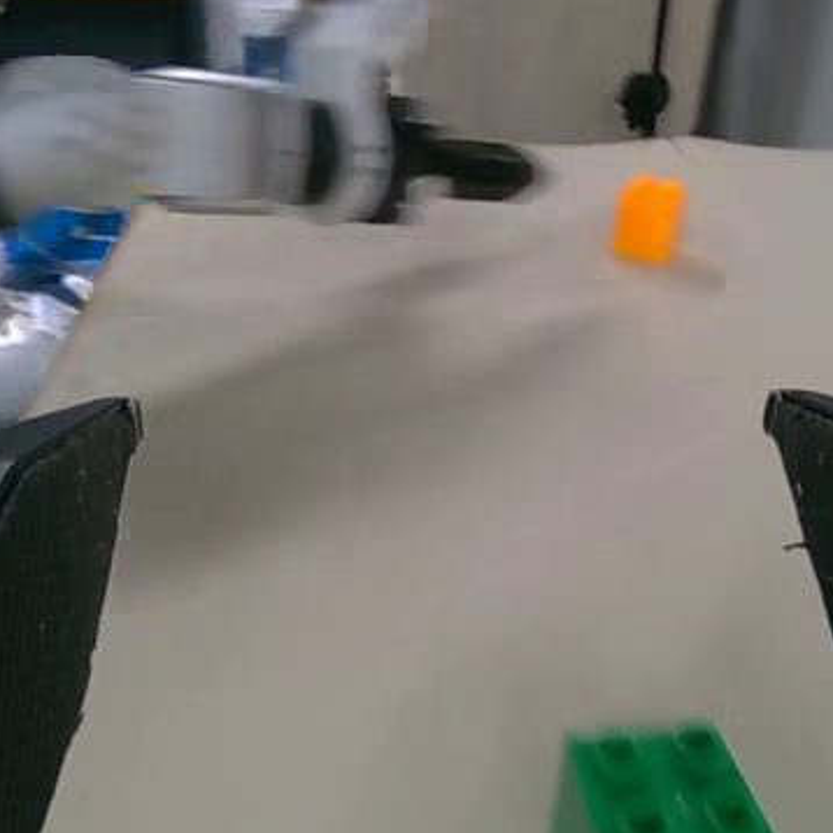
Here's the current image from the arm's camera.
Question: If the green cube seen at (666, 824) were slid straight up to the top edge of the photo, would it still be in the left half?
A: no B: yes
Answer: A

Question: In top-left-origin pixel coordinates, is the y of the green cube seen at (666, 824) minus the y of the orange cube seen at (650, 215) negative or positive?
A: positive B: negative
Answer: A

